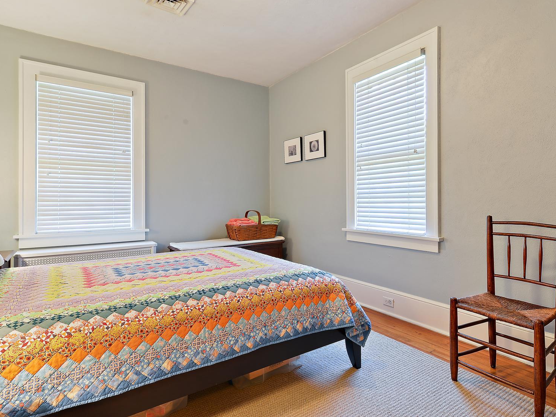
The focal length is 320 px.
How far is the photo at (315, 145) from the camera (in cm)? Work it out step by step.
Edge pixels: (314, 132), (314, 159)
True size ≈ 28.1 cm
Size in the image = 159 − 132 = 27 px
Distance from the camera = focal length × true size / size in the image = 320 × 28.1 / 27 = 333.0 cm
